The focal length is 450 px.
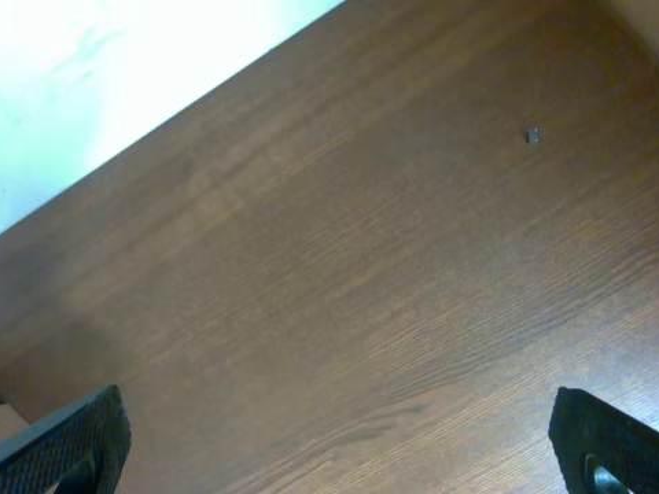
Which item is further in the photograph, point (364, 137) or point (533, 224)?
point (364, 137)

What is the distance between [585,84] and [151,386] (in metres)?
0.55

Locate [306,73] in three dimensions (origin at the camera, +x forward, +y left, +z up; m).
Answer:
(0.504, 0.025, 0.197)

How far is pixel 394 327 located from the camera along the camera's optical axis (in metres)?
0.44

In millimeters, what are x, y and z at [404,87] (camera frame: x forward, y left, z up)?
(477, -81, 173)

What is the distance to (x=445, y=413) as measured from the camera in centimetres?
41.6

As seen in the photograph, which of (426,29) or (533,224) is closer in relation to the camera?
(533,224)

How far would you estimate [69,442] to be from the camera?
0.08 meters

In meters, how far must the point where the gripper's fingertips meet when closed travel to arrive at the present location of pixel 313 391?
0.37

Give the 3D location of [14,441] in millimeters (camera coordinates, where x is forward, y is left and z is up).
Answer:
(69, 48, -30)

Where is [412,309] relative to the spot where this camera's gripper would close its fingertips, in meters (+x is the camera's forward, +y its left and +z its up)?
(0.343, -0.080, -0.027)

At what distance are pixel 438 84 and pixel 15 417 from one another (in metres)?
0.60

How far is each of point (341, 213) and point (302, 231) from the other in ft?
0.15

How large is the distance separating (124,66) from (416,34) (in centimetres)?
30.4

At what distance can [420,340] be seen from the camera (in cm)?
43.1

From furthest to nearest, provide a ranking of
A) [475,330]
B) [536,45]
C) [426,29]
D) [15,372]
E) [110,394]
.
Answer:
[15,372], [426,29], [536,45], [475,330], [110,394]

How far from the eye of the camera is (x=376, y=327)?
443 mm

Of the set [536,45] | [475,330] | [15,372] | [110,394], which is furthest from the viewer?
[15,372]

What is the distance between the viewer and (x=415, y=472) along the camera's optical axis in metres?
0.41

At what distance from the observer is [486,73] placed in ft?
1.51

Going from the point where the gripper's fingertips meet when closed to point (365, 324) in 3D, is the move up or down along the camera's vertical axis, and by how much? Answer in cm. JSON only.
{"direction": "down", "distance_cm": 4.3}

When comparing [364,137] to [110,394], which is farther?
[364,137]

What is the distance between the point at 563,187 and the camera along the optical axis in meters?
0.42

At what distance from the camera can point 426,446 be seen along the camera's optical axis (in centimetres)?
41.5

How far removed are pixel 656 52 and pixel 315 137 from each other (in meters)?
0.35

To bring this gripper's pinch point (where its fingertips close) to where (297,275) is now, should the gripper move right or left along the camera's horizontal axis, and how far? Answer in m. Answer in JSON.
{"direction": "left", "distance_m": 0.036}

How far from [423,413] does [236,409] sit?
0.619ft
